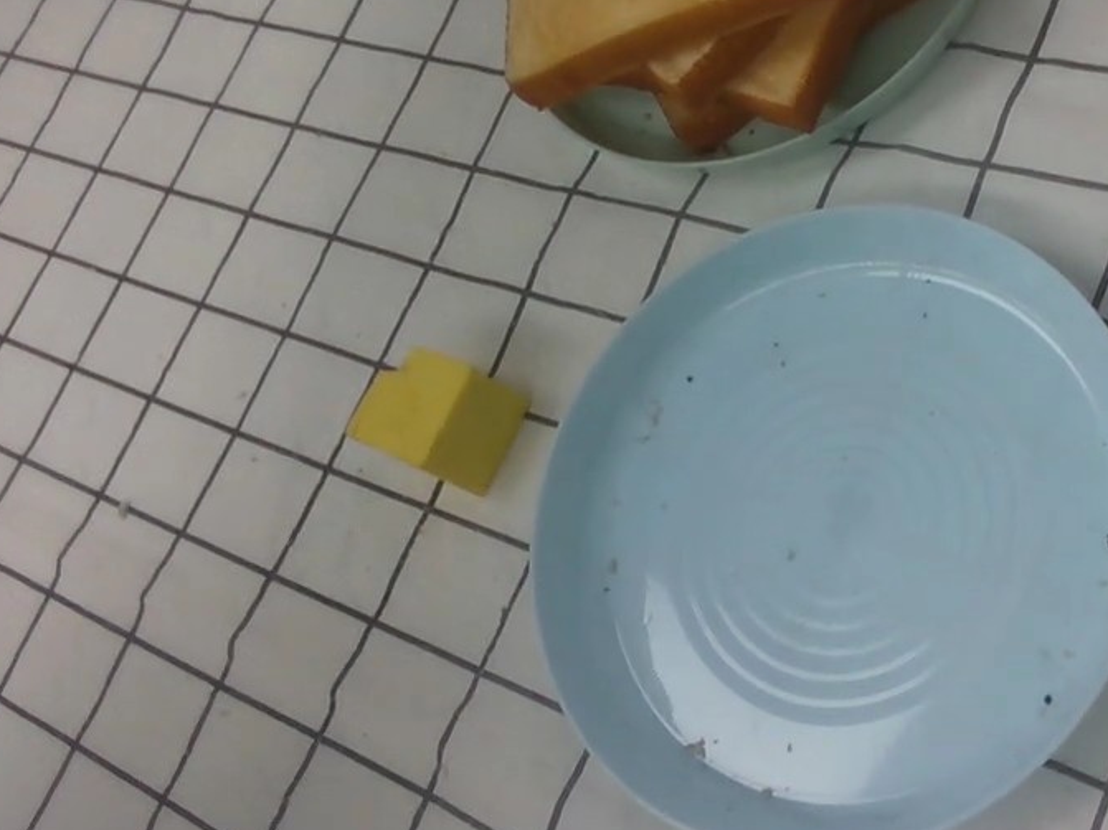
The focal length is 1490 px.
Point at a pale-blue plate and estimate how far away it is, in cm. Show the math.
Pixel: (842, 553)
Endpoints: (644, 803), (1044, 263)
Size in the image = sqrt((1044 - 644)^2 + (803 - 263)^2) = 672 px
Physical size: about 18.5 cm
Distance from the camera = focal length * physical size / size in the image = 1490 * 18.5 / 672 = 41.0 cm
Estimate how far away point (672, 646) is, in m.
0.439
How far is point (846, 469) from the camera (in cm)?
43.9
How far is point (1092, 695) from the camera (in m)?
0.369
